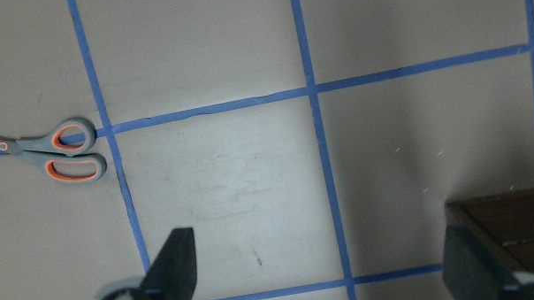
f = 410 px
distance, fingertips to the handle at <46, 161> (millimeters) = 428
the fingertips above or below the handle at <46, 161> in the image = below
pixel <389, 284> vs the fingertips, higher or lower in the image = lower
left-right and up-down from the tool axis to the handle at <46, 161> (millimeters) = left 298; down 62
